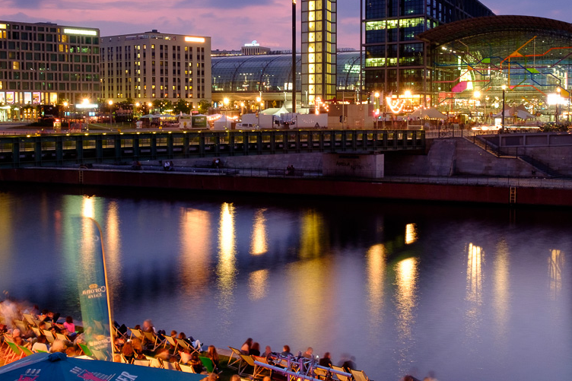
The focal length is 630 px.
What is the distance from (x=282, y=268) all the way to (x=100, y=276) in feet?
74.3

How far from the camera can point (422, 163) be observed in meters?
62.4

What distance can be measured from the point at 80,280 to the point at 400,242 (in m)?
19.7

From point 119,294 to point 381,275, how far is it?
13.2 meters

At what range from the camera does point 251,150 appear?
48.7 metres

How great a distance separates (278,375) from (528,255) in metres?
26.4

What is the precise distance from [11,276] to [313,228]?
20.9m

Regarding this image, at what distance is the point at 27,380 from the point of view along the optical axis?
29.3 ft

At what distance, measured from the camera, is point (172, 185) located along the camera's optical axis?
2524 inches

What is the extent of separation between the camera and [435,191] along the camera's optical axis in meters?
54.2

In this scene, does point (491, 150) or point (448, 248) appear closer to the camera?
point (448, 248)

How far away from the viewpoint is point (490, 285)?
102ft

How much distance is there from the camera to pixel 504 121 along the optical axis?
256ft

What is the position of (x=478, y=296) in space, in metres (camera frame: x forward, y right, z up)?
(29.22, 8.78, -4.81)

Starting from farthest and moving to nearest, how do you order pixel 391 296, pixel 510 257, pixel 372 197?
pixel 372 197, pixel 510 257, pixel 391 296

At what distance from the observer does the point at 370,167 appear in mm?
60362

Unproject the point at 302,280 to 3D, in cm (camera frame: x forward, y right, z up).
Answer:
(3257, 84, -458)

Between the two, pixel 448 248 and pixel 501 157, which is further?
pixel 501 157

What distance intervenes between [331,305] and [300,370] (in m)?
20.0

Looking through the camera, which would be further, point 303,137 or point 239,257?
point 303,137

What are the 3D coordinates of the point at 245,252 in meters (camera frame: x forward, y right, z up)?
(38.46, -2.45, -3.73)

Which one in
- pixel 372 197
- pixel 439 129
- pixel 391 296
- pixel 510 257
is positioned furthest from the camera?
pixel 439 129

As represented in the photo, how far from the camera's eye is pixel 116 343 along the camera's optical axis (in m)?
16.2
